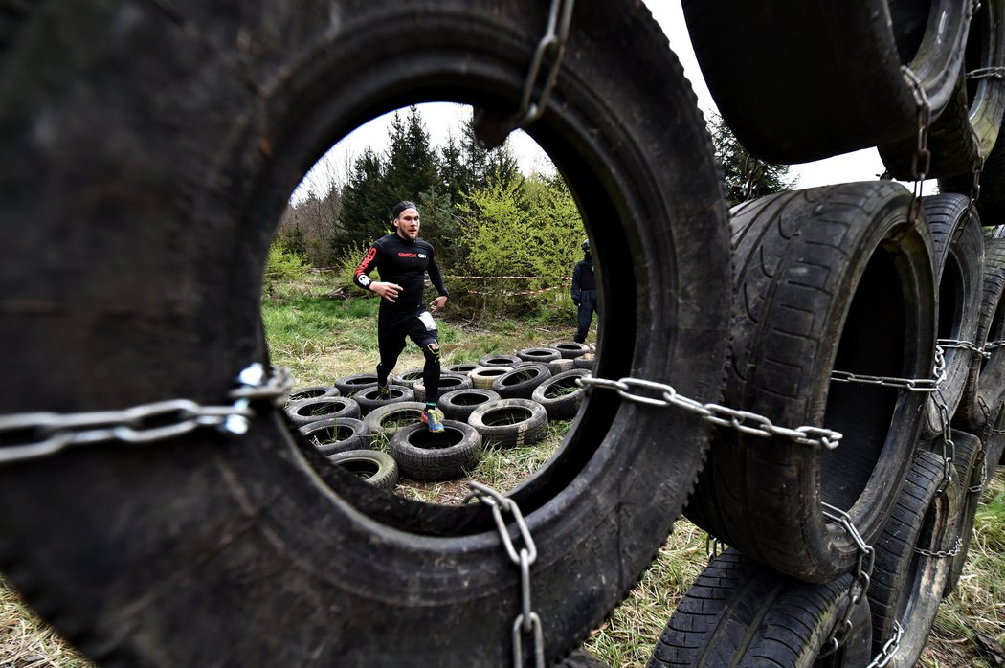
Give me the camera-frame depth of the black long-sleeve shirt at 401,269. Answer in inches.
165.5
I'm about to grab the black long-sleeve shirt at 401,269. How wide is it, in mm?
572
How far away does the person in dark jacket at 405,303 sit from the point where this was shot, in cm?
421.7
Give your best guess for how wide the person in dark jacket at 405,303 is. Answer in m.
0.485
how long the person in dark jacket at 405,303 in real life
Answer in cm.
170.3
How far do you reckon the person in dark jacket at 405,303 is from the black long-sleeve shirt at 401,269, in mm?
256
